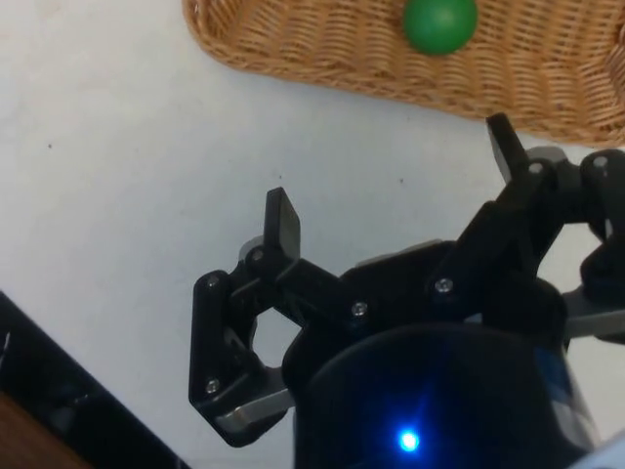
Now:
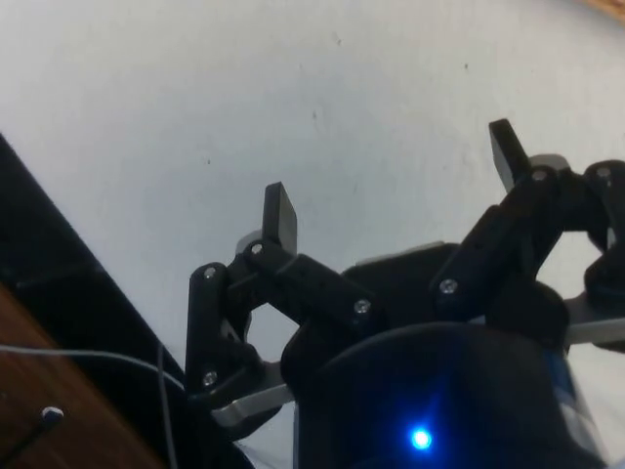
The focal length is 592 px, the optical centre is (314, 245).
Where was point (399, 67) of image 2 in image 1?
[341, 191]
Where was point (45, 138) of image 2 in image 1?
[43, 294]
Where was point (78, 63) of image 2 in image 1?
[59, 228]
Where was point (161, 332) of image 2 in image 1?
[183, 453]
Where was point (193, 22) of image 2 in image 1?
[149, 181]
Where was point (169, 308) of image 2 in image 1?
[185, 430]
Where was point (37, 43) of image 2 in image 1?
[21, 217]
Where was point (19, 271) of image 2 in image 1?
[48, 408]
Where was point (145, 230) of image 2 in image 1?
[147, 361]
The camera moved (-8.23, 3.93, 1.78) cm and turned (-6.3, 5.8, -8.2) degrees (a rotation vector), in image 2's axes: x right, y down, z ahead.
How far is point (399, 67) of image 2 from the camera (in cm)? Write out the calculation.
Same point in image 1: (341, 191)
Lens distortion: small
Corrected for the turn = (341, 191) rotated by (6.3, -5.8, 8.2) degrees = (293, 125)
Shift in x = 293 − 399 = -106 px
Pixels from centre = 293 − 314 = -21 px
Depth = (focal length × move right − pixels from centre × move ahead) / shift = (592 × (-8.23) − (-21) × 1.78) / (-106) = (-4872.16 − (-37.38)) / (-106) = -4834.78 / (-106) = 45.6 cm
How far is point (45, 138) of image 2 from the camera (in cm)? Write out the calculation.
Same point in image 1: (43, 294)
Lens distortion: small
Corrected for the turn = (43, 294) rotated by (6.3, -5.8, 8.2) degrees = (-33, 184)
Shift in x = -33 − 45 = -78 px
Pixels from centre = -33 − 314 = -347 px
Depth = (focal length × move right − pixels from centre × move ahead) / shift = (592 × (-8.23) − (-347) × 1.78) / (-78) = (-4872.16 − (-617.66)) / (-78) = -4254.5 / (-78) = 54.5 cm
